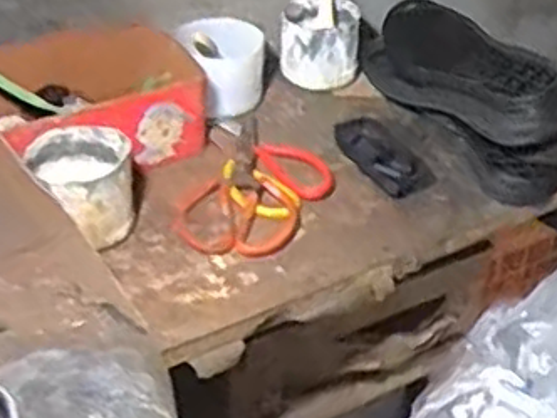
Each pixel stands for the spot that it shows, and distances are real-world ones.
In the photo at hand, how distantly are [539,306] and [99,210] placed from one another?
0.499 m

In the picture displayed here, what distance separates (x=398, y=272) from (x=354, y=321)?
85 millimetres

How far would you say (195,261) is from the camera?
0.854 metres

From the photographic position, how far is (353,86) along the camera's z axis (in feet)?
3.555

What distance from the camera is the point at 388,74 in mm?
1096

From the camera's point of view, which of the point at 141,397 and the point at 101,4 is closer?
the point at 141,397

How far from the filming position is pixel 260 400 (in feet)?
3.140

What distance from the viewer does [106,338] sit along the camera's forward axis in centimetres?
74.6

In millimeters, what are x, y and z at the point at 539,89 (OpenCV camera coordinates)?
(252, -115, 909)

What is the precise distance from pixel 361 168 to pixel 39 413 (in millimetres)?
406

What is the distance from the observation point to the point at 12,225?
813 mm

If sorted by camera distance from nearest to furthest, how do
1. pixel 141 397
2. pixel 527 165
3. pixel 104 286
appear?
pixel 141 397 → pixel 104 286 → pixel 527 165

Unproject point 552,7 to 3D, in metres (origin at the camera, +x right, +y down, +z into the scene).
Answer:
(0.374, -0.275, 1.276)

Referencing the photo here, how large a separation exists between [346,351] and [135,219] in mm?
260

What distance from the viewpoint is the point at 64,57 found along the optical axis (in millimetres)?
997

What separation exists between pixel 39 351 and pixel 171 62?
0.417m

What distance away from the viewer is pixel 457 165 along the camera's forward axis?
0.993 metres

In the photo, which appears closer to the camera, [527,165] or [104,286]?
[104,286]

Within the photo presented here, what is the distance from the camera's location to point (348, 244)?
865mm

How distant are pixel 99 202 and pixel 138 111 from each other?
110mm

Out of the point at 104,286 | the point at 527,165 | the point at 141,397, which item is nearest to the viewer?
the point at 141,397

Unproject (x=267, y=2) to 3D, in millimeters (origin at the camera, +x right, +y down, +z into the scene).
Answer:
(-12, -231, 1076)

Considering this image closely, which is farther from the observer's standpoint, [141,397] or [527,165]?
[527,165]
